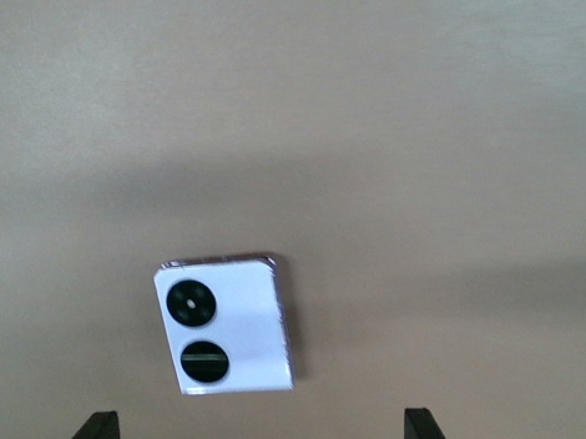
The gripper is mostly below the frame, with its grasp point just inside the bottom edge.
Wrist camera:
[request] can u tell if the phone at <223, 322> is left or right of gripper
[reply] left
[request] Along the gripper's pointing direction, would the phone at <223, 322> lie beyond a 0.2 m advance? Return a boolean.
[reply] false
